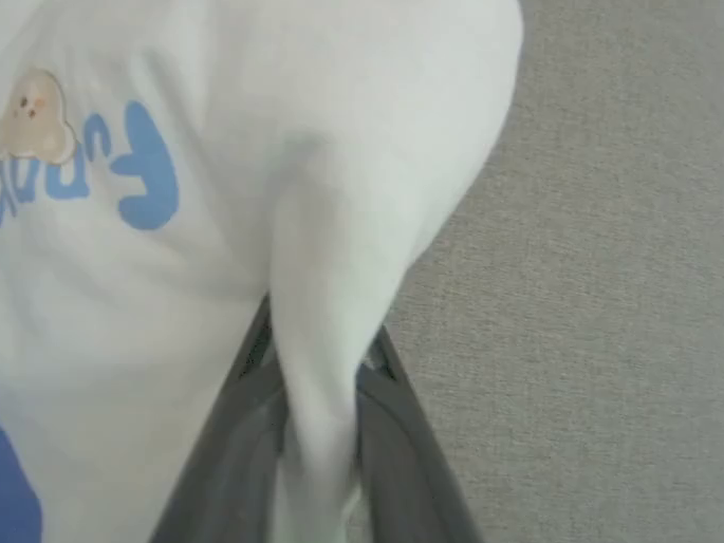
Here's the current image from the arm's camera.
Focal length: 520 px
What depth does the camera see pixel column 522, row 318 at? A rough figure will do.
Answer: 21 centimetres
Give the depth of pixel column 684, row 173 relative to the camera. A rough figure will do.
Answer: 25 centimetres
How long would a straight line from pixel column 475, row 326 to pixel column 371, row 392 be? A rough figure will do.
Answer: 13 centimetres
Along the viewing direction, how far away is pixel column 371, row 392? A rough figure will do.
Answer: 8 centimetres
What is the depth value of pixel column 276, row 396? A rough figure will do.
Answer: 8 centimetres
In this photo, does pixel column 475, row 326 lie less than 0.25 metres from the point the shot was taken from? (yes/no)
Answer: Yes
